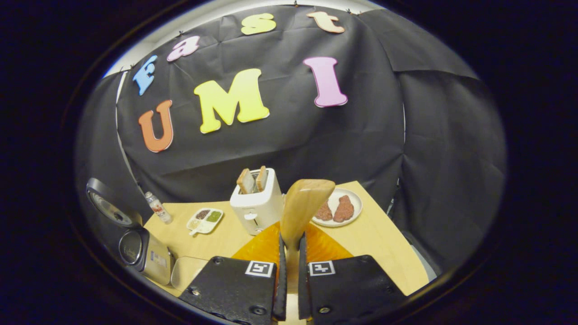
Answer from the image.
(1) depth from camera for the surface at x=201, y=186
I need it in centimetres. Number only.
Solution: 70.1
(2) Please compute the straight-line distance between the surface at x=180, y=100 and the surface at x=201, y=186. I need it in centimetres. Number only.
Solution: 56.3
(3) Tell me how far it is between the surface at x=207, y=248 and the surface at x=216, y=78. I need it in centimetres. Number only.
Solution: 84.8
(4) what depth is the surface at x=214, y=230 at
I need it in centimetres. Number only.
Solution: 45.1
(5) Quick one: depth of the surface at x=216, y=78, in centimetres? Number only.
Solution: 53.5
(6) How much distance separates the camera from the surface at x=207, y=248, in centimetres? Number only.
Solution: 36.3
